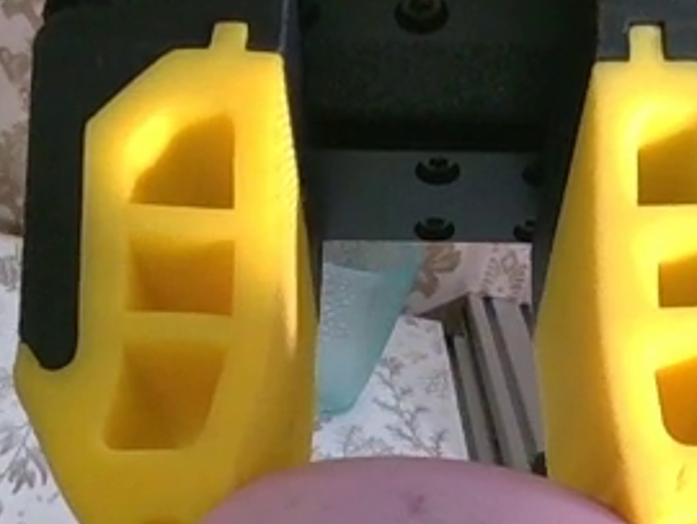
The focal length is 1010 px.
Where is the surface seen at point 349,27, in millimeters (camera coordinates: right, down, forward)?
(0, -30, 130)

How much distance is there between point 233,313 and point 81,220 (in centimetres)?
1.8

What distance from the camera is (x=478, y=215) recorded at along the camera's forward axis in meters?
0.157

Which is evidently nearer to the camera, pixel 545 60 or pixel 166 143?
pixel 166 143

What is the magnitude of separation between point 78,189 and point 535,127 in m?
0.069

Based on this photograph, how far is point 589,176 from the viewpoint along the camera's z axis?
104 millimetres

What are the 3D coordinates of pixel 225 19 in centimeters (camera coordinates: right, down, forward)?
(-1.3, -2.5, 10.7)

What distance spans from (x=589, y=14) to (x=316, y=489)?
0.059 m

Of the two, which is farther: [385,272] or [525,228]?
[385,272]

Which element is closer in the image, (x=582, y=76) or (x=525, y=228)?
(x=582, y=76)

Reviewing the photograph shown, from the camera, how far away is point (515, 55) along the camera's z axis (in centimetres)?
13.2

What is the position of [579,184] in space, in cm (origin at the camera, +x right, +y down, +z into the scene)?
(2.5, -0.8, 10.8)

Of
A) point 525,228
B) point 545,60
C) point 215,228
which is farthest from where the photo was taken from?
point 525,228

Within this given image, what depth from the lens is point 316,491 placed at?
0.285 ft

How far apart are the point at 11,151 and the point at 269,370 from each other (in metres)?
0.656

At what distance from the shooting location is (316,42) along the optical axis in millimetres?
133

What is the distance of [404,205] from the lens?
15.6cm

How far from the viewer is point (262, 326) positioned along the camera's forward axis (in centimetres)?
10.0

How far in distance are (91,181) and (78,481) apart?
0.029m

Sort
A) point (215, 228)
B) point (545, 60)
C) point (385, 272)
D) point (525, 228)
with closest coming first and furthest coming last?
point (215, 228) → point (545, 60) → point (525, 228) → point (385, 272)

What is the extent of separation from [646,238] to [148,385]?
0.052m

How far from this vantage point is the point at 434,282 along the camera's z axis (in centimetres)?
75.1

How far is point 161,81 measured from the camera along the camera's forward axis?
10.4cm
